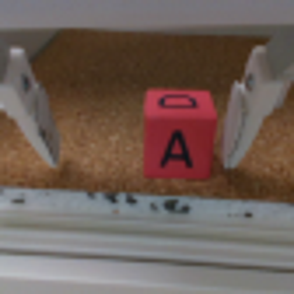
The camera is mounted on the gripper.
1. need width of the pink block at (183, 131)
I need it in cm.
About 3 cm, judging by the image.
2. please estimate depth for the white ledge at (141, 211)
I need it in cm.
Estimated at 19 cm.
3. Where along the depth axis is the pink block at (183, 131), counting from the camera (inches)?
I'd estimate 7 in.
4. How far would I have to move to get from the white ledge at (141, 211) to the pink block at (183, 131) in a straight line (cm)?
roughly 5 cm
